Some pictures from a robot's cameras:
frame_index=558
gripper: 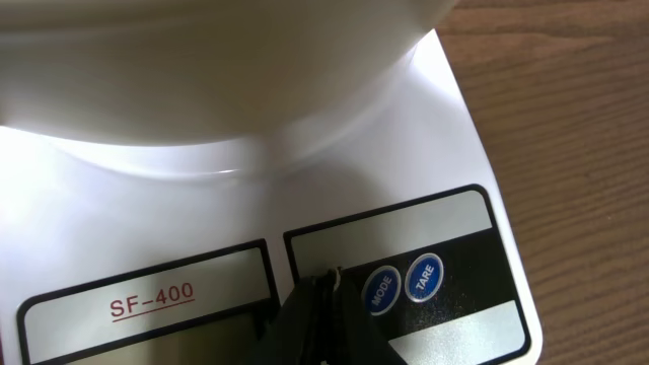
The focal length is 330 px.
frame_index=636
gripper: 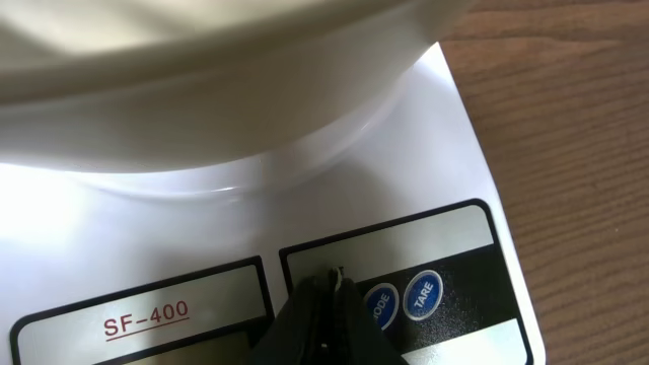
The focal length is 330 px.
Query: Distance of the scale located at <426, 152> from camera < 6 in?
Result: Yes
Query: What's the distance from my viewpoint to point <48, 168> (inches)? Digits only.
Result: 3.7
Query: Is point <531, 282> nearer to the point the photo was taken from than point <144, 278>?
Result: No
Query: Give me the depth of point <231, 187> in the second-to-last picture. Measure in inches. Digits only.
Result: 3.9
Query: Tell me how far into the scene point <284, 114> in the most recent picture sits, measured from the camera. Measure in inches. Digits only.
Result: 3.8
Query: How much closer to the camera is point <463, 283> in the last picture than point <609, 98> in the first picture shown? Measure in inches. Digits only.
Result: 1.8
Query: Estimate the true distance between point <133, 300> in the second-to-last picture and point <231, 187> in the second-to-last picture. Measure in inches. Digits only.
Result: 1.6
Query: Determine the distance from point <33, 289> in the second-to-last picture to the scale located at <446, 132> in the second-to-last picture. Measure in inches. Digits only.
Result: 5.1
